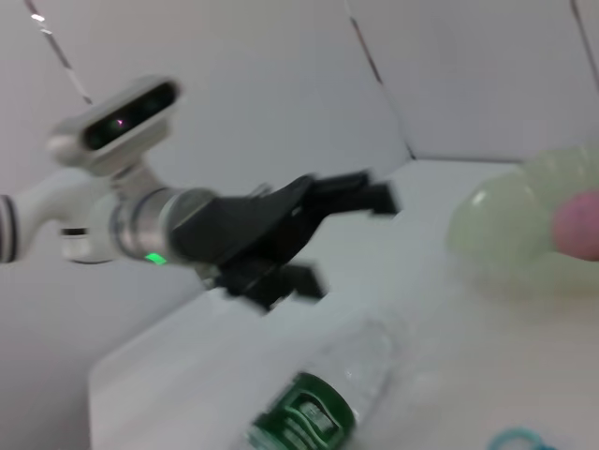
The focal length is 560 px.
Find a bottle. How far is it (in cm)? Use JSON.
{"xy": [331, 396], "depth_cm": 39.7}
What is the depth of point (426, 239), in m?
0.660
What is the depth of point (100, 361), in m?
0.804
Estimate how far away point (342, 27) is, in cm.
87.0
